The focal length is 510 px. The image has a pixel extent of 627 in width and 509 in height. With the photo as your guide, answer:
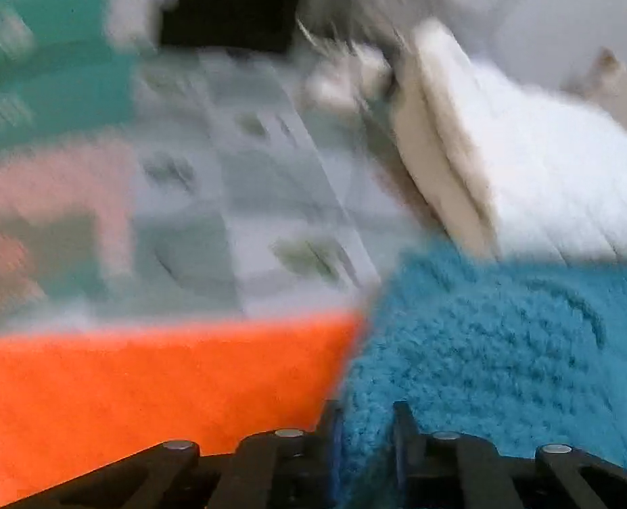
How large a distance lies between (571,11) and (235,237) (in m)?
1.022

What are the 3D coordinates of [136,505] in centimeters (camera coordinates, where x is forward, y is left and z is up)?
(7.0, 2.9, -3.9)

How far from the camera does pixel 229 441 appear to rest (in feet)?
0.779

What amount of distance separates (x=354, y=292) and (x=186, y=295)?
112mm

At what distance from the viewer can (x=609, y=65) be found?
983mm

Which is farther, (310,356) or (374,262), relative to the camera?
(374,262)

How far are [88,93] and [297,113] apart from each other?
1.210ft

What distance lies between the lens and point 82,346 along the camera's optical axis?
10.43 inches

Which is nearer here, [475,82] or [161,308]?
[161,308]

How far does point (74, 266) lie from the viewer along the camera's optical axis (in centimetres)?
26.5

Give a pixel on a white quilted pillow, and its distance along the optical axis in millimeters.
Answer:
[544,171], 377 millimeters

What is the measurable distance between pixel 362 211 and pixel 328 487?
344 millimetres

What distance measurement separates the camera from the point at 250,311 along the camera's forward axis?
313 millimetres

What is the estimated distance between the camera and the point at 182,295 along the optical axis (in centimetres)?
31.3

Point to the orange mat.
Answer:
(90, 401)

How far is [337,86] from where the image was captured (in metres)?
0.567

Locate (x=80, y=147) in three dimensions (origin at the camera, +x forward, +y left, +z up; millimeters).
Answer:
(227, 114, 54)

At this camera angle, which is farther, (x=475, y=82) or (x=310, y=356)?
(x=475, y=82)

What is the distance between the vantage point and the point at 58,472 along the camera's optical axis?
0.668ft
